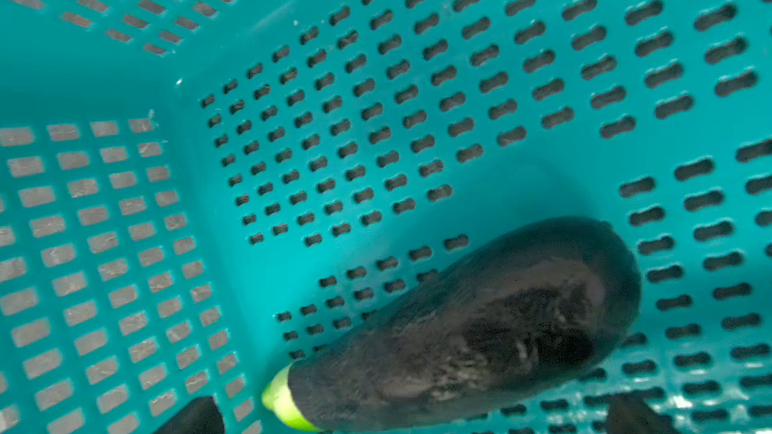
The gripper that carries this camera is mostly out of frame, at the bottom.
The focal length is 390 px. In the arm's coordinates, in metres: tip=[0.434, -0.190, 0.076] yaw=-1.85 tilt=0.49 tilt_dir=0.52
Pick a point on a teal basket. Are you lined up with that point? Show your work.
Teal basket: pixel (216, 91)
Going straight down, the gripper lands at: (425, 382)
Offset right in the picture ≈ -0.110 m
Offset up in the picture ≈ 0.085 m
Picture right, in the arm's axes = (cos(yaw), sin(yaw)) = (cos(-1.85), sin(-1.85)) = (-0.276, -0.961)
Picture up, in the arm's axes = (-sin(yaw), cos(yaw)) = (0.961, -0.276)
Move = offset right · picture right + offset up · picture up = -0.110 · (-0.276, -0.961) + 0.085 · (0.961, -0.276) = (0.112, 0.082) m
Target = tip + move = (0.434, -0.190) + (0.112, 0.082) = (0.546, -0.108) m
Distance to move = √(0.112² + 0.082²) = 0.139 m
Lined up (within 0.02 m)? 0.139 ≥ 0.02, so no
